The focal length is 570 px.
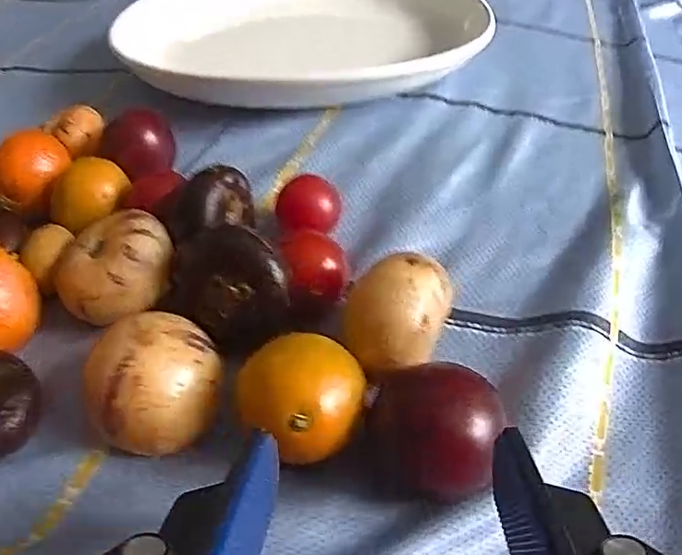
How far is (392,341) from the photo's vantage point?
16.1 centimetres

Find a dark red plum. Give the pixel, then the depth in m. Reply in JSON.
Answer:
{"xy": [438, 427], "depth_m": 0.141}

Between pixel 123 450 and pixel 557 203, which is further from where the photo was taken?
pixel 557 203

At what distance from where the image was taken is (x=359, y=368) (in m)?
0.158

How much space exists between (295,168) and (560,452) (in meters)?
0.177

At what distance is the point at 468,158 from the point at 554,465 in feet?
0.552

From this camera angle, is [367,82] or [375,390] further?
[367,82]

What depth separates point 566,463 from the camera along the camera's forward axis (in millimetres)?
157

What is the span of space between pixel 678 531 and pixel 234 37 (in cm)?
39.9

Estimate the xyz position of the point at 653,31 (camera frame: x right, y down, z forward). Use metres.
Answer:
(0.283, -0.231, 0.433)

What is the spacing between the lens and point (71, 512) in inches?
5.67

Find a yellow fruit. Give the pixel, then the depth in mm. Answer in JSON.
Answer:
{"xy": [299, 393], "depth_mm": 146}

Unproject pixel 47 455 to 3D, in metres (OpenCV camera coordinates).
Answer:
(-0.095, 0.055, 0.158)

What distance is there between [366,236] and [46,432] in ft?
0.477

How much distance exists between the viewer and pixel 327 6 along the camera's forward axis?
1.386 ft

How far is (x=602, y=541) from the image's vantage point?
74 mm

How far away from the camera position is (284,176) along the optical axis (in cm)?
26.6

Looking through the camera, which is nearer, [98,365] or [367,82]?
[98,365]

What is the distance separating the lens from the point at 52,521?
14.1 centimetres
